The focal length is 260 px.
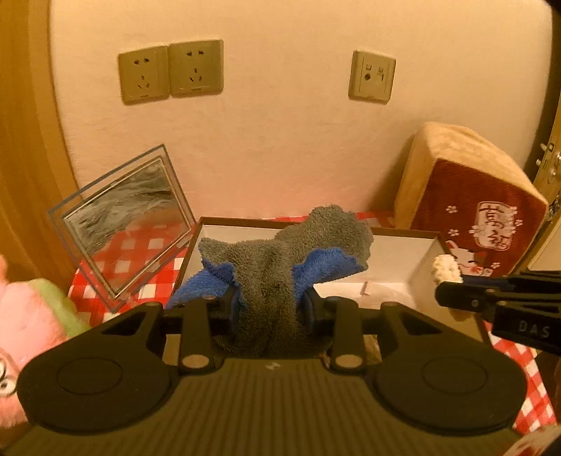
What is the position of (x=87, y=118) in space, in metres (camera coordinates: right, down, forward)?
(-0.326, -0.185, 0.348)

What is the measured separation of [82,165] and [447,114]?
2.492 ft

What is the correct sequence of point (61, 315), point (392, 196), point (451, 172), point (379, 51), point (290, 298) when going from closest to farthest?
point (290, 298), point (61, 315), point (451, 172), point (379, 51), point (392, 196)

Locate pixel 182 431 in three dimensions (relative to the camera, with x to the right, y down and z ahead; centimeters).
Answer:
(-1.8, 4.0, 3.7)

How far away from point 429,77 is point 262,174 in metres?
0.40

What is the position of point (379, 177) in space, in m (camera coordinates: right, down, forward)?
(0.229, -0.100, 0.524)

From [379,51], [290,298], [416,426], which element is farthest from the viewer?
[379,51]

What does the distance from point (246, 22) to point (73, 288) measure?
0.52 m

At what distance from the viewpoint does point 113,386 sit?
0.04 meters

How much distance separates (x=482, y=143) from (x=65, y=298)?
2.229 ft

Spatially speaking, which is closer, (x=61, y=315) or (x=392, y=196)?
(x=61, y=315)

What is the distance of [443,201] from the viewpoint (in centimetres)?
31.6

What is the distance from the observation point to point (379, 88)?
15.77 inches

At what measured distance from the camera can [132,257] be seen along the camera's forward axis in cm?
35.9

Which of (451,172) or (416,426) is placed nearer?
(416,426)

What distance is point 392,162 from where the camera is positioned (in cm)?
50.5

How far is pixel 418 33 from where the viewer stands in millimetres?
335

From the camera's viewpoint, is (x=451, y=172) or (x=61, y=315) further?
(x=451, y=172)

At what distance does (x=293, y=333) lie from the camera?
122 millimetres

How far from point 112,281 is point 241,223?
21.2 cm

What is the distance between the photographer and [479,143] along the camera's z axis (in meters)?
0.34

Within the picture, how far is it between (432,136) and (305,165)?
24.1 cm

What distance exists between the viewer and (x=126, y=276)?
34.9cm
